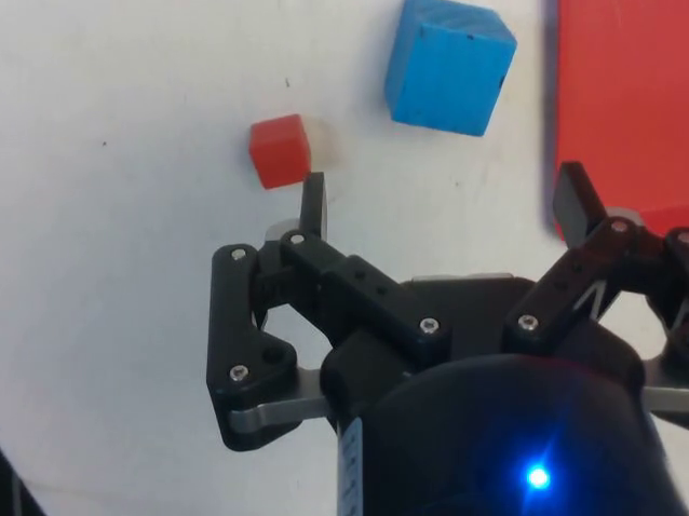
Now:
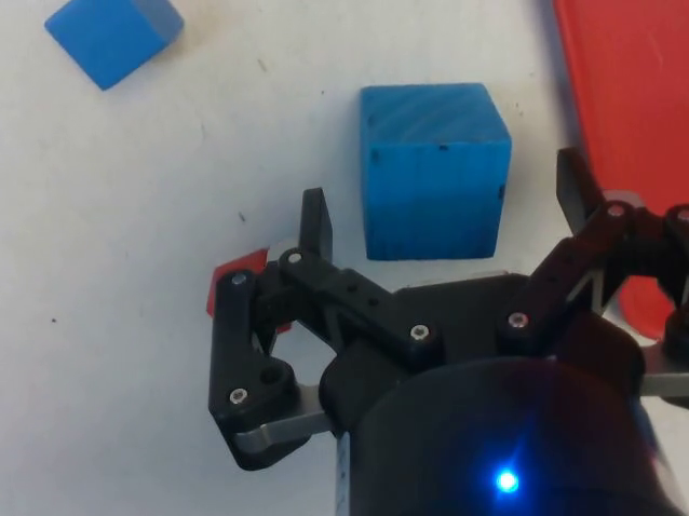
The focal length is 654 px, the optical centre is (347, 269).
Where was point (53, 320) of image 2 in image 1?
[103, 142]
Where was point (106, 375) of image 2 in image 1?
[132, 205]
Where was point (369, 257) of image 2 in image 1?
[393, 119]
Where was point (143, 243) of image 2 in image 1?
[201, 88]
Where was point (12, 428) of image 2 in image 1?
[32, 242]
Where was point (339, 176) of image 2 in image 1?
[371, 64]
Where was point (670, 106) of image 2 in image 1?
[619, 60]
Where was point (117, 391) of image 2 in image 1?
[137, 223]
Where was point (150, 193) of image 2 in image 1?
[220, 46]
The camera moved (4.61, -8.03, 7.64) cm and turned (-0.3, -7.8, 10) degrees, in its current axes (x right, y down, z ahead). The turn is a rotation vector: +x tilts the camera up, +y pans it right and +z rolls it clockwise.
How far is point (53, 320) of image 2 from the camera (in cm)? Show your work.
Same point in image 1: (103, 142)
Lens distortion: small
With the camera's turn undone = (103, 142) rotated by (0.3, 7.8, -10) degrees = (182, 179)
Parallax in y = 179 - 320 = -141 px
Pixels from centre = 179 - 269 = -90 px
Depth = (focal length * move down - pixels from centre * move ahead) / parallax = (654 * (-8.03) - (-90) * 7.64) / (-141) = (-5251.62 - (-687.6)) / (-141) = -4564.02 / (-141) = 32.4 cm
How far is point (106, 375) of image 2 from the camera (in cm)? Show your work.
Same point in image 1: (132, 205)
Lens distortion: small
With the camera's turn undone = (132, 205) rotated by (0.3, 7.8, -10) degrees = (219, 233)
Parallax in y = 233 - 375 = -142 px
Pixels from centre = 233 - 269 = -36 px
Depth = (focal length * move down - pixels from centre * move ahead) / parallax = (654 * (-8.03) - (-36) * 7.64) / (-142) = (-5251.62 - (-275.04)) / (-142) = -4976.58 / (-142) = 35.0 cm
